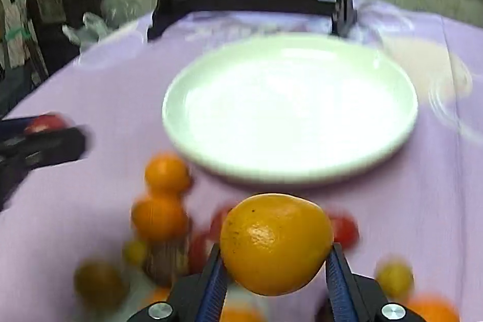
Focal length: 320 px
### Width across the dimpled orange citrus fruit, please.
about 40 mm

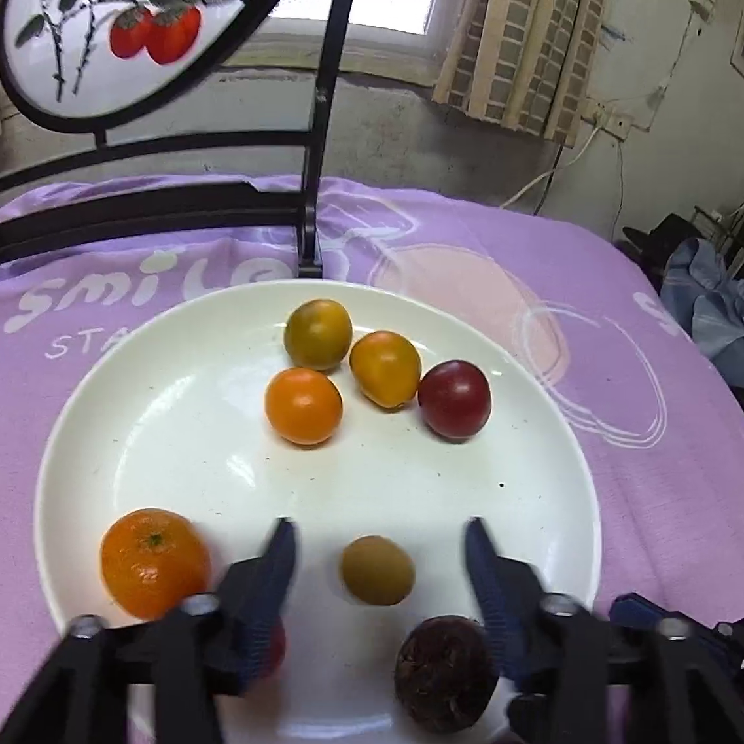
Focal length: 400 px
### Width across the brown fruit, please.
about 29 mm

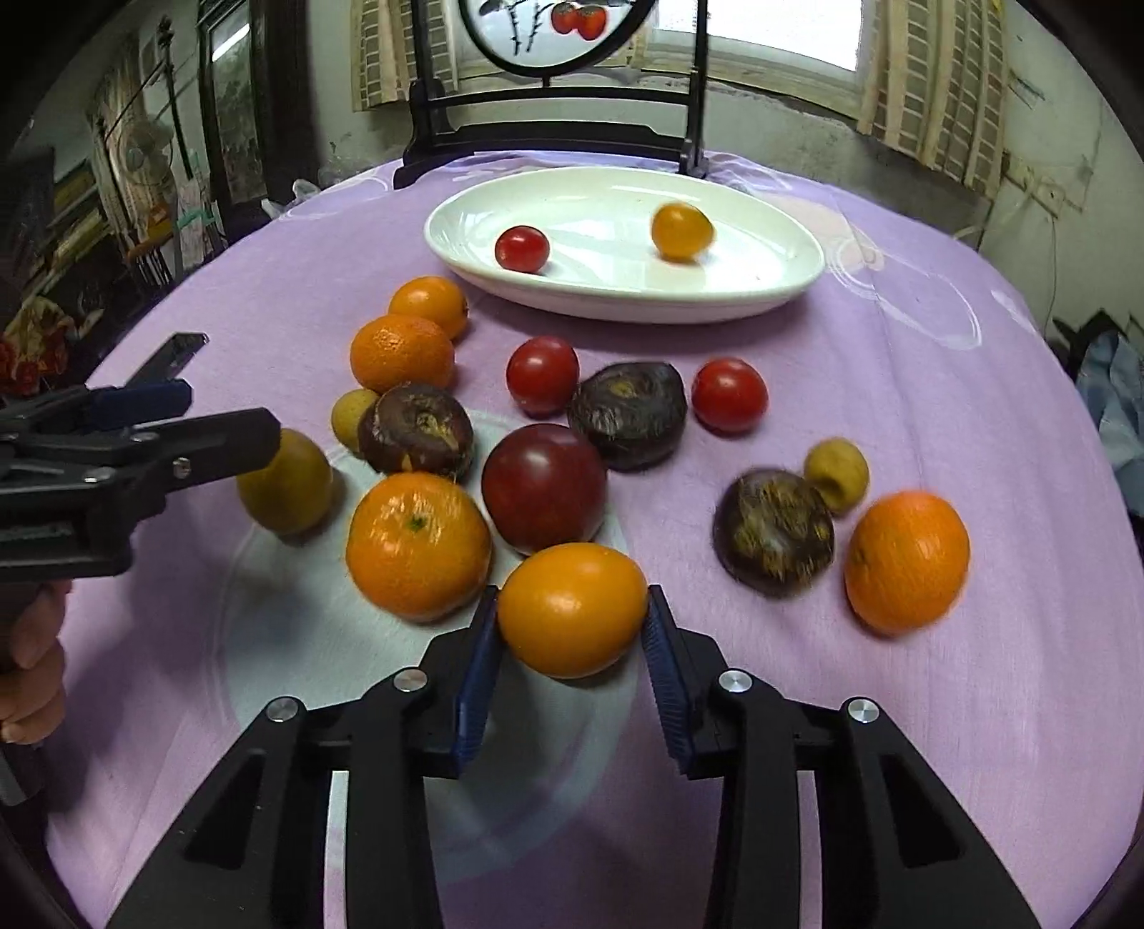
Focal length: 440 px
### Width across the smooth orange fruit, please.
about 37 mm

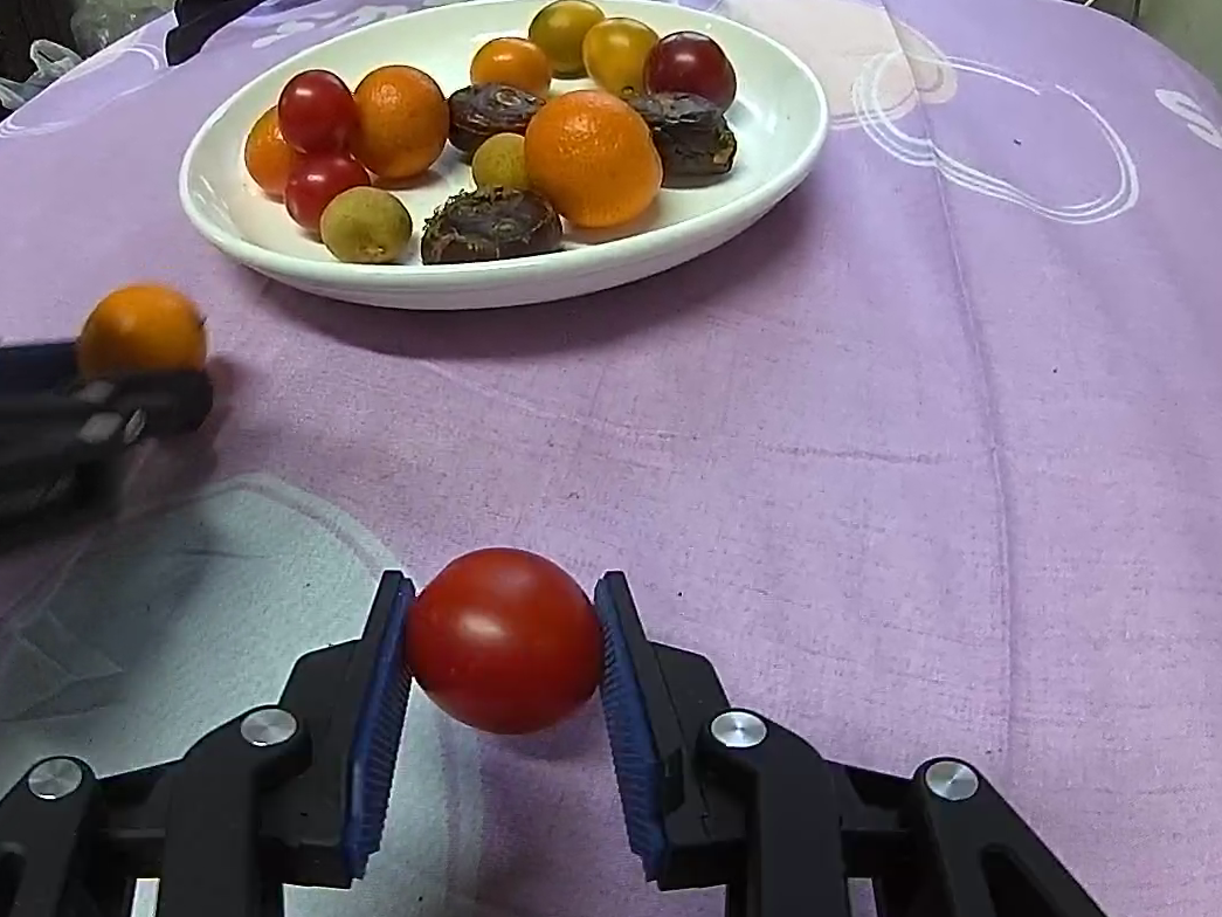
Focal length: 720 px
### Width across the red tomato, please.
about 31 mm

